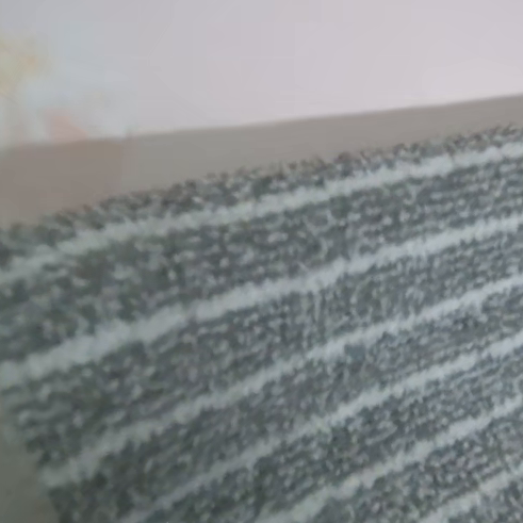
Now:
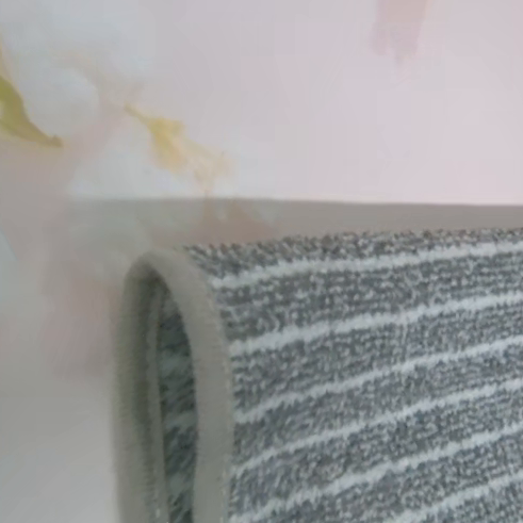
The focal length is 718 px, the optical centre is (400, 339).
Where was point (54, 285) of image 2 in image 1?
out of view
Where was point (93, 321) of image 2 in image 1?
out of view
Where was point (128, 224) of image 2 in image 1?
out of view
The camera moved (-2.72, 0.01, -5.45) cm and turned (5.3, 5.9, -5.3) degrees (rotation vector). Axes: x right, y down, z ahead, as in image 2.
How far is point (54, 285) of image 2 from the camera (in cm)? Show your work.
Same point in image 1: out of view, so can't triangulate
Depth by eye ≈ 14.8 cm
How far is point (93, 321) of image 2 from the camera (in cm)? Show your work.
Same point in image 1: out of view, so can't triangulate
Depth by eye ≈ 15.2 cm
